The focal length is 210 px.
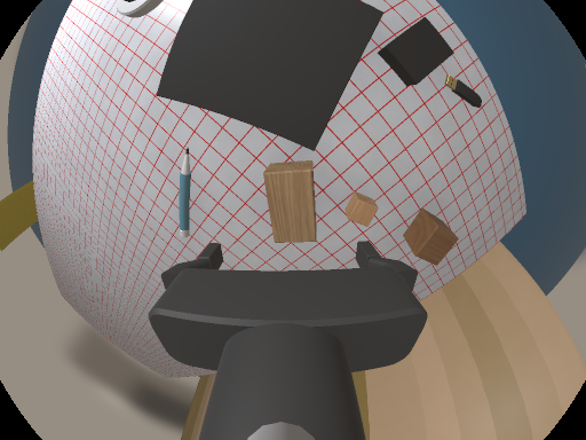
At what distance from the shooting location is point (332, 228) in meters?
0.23

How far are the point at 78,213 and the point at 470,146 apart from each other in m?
0.67

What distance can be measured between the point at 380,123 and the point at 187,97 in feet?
0.61

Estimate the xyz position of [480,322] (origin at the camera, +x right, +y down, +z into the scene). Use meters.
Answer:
(0.442, 0.242, 0.304)

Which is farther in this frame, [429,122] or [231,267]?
[231,267]

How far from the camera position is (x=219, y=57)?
0.14m

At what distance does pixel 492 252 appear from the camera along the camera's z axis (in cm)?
37.7

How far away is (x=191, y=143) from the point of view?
197mm

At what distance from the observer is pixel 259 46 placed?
0.425 ft

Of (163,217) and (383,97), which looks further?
(163,217)

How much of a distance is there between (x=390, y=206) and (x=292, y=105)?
0.487 ft

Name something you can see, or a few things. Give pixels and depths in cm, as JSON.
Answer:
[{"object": "block", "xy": [291, 201], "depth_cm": 18.2}, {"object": "box", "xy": [269, 61], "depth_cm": 13.6}, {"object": "marker", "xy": [184, 196], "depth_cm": 21.6}, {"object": "cube", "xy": [429, 237], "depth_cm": 18.2}, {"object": "USB stick", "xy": [464, 91], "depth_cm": 13.0}]

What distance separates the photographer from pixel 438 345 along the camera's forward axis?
0.36 m

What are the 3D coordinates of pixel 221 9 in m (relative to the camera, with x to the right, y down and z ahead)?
(-0.064, -0.188, 0.109)

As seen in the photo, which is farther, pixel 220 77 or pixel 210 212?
pixel 210 212

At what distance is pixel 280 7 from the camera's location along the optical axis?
109mm

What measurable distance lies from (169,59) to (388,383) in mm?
729

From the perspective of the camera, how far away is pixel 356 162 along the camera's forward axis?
0.20 m
